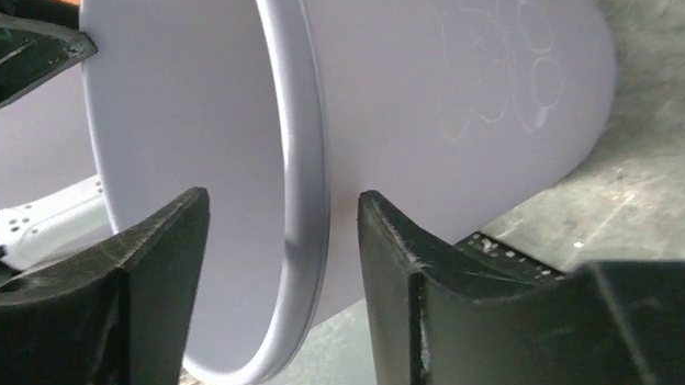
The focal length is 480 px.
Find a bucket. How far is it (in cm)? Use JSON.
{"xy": [347, 53], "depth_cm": 14.4}
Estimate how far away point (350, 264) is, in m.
0.159
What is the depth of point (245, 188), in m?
0.309
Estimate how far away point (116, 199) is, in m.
0.308
